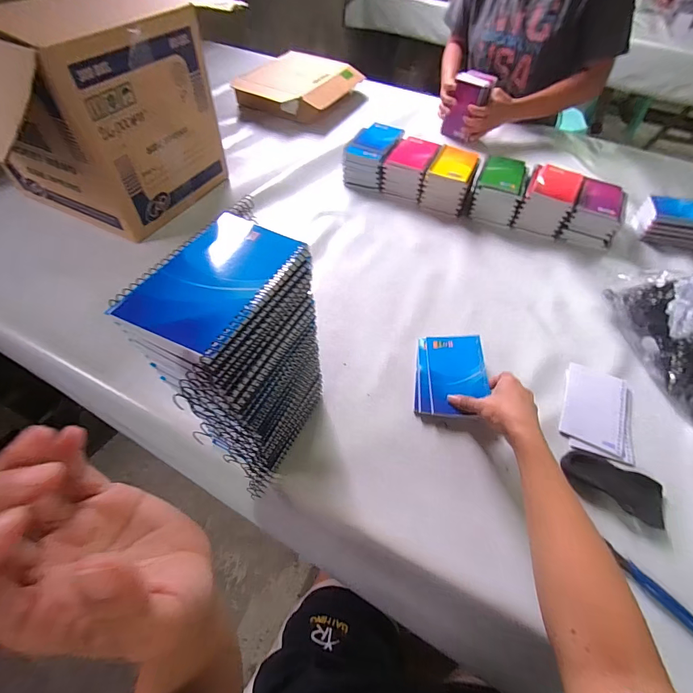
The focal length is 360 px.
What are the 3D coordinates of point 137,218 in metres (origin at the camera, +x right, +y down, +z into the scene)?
(-0.374, -0.228, 0.636)

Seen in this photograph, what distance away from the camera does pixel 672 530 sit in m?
0.42

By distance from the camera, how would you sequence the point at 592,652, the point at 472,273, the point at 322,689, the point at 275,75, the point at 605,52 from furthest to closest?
1. the point at 275,75
2. the point at 605,52
3. the point at 472,273
4. the point at 322,689
5. the point at 592,652

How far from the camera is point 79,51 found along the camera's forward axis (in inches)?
18.29

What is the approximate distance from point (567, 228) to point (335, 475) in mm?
681

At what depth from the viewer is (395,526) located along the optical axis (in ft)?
1.35

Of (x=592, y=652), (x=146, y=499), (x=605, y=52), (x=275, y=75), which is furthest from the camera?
(x=275, y=75)

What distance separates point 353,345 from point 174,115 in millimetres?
510

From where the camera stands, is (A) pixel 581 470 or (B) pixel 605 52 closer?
(A) pixel 581 470

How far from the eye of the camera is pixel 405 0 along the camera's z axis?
183.7 cm

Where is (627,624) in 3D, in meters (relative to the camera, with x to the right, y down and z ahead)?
(0.201, 0.199, 0.255)

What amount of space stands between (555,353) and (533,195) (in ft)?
1.09

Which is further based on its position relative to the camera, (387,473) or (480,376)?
(480,376)

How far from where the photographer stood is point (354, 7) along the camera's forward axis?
1929 mm

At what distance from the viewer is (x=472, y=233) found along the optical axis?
0.73 metres

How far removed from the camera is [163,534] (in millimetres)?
192

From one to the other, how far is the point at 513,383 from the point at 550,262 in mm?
376

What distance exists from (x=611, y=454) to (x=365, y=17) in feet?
8.06

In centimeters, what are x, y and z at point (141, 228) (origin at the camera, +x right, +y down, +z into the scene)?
(-37.4, -21.6, 65.1)

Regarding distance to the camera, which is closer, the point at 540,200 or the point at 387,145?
the point at 540,200

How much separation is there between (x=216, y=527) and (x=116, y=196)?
96.7 centimetres

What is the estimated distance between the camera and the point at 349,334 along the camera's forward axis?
0.58 meters

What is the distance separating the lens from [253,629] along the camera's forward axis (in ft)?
3.13
